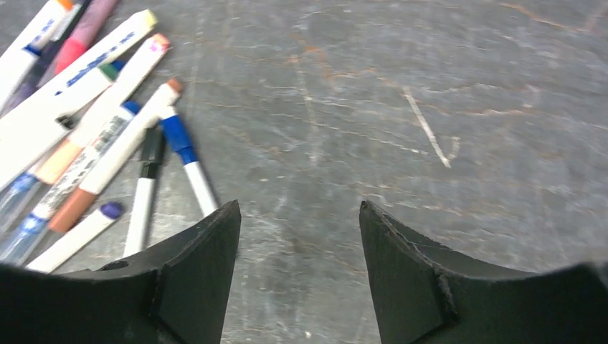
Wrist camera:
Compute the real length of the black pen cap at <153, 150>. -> around 0.035 m
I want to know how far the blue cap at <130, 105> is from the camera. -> around 0.208 m
